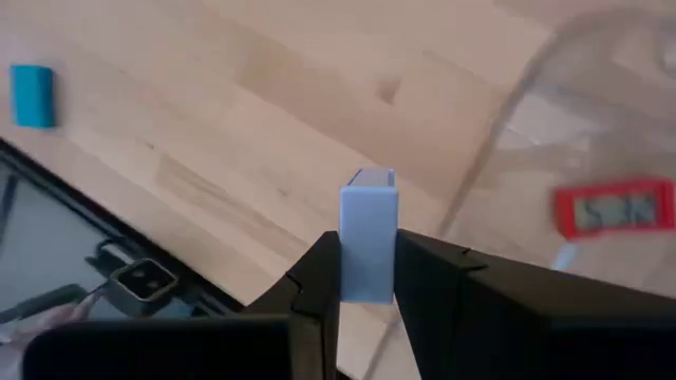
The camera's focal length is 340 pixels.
Input: The spot at pixel (355, 225) and the spot at pixel (74, 45): which of them is farther from the lens?
A. the spot at pixel (74, 45) B. the spot at pixel (355, 225)
Output: A.
Input: Which is nearer to the camera, would you say: the spot at pixel (52, 270) or the spot at pixel (534, 34)?
A. the spot at pixel (534, 34) B. the spot at pixel (52, 270)
Output: A.
Input: What is the distance between the camera and the spot at pixel (449, 299)?
A. 4 cm B. 3 cm C. 6 cm
Output: C.
Input: i need the depth for the spot at pixel (63, 302)
A. 23 cm B. 40 cm C. 70 cm D. 13 cm
Output: B.
Input: In this picture, how far from the camera is the spot at pixel (96, 315)?
A. 18 cm B. 37 cm C. 9 cm
Output: B.
Input: Between the spot at pixel (355, 225) and the spot at pixel (449, 299), what's the distance?
A. 2 cm B. 4 cm C. 8 cm D. 1 cm
Output: B.
Input: If you measured straight from the spot at pixel (63, 302) to the spot at pixel (534, 34) with a ruler, what would you get?
A. 55 cm B. 109 cm C. 220 cm
Output: A.
